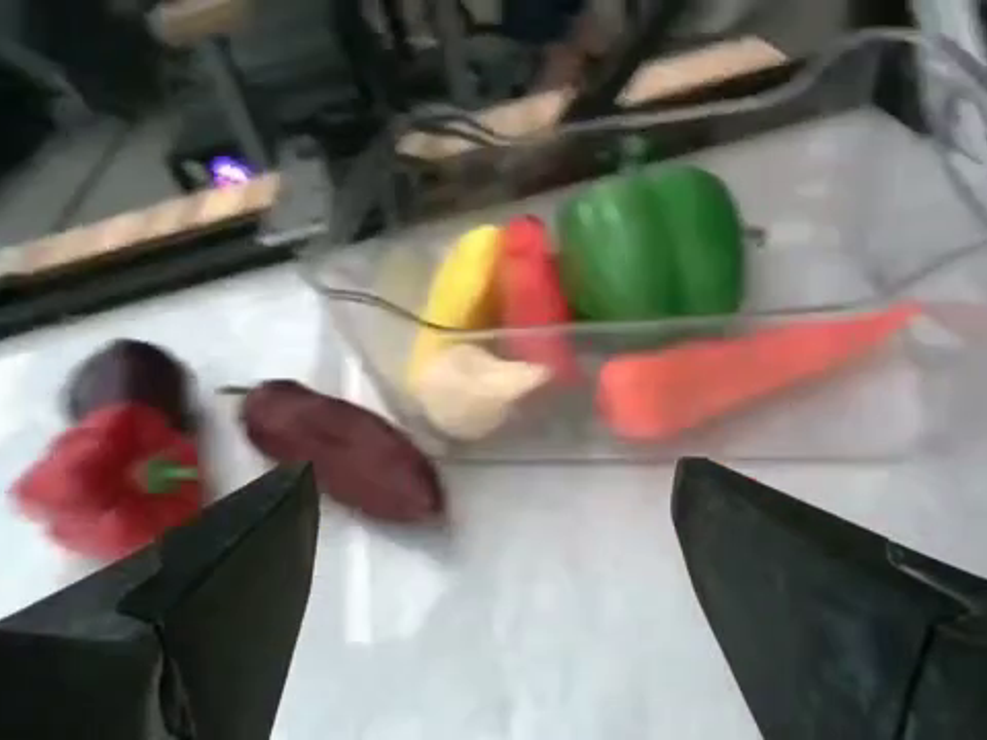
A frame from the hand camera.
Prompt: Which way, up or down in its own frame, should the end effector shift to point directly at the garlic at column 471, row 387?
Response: Down.

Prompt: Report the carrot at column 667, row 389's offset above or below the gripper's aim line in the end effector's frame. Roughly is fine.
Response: Down by 3 centimetres.

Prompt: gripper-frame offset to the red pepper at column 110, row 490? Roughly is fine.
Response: Left by 15 centimetres, down by 9 centimetres, forward by 15 centimetres.

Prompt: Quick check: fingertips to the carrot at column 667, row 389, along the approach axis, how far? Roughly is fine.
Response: 14 centimetres.

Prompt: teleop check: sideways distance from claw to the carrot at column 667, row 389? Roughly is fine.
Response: Right by 8 centimetres.

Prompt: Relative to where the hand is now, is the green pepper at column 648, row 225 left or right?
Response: Right.

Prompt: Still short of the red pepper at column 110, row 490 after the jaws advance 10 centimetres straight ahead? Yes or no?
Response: Yes.

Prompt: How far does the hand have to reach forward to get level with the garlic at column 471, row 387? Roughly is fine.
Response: 15 centimetres.

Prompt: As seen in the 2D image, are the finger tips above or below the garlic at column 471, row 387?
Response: Below.

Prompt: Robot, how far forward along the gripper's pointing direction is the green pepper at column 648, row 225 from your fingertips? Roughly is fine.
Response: 15 centimetres.

